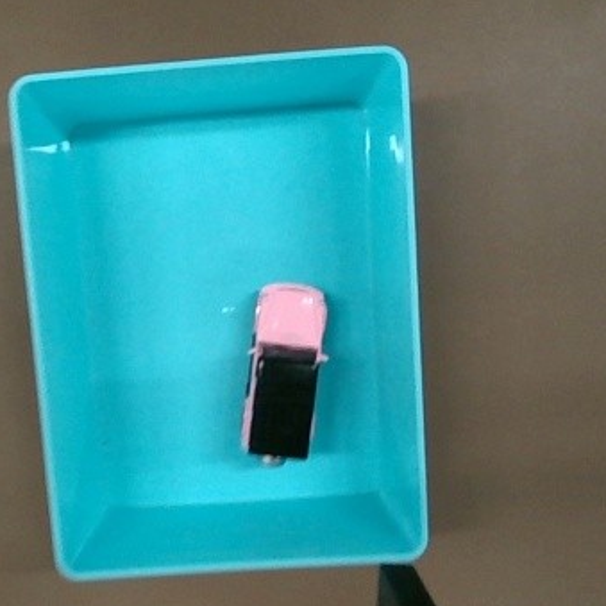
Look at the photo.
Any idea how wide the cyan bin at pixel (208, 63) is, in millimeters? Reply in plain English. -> The estimated width of the cyan bin at pixel (208, 63) is 243 millimeters.
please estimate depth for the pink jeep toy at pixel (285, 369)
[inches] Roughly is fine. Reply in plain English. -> Looking through the camera, the pink jeep toy at pixel (285, 369) is about 19 inches away.
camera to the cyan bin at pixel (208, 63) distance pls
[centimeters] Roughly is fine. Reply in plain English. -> Measured from the camera, the cyan bin at pixel (208, 63) is 41 centimeters away.
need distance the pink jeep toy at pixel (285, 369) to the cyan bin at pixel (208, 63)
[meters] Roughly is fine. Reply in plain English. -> The real-world distance between the pink jeep toy at pixel (285, 369) and the cyan bin at pixel (208, 63) is approximately 0.20 meters.
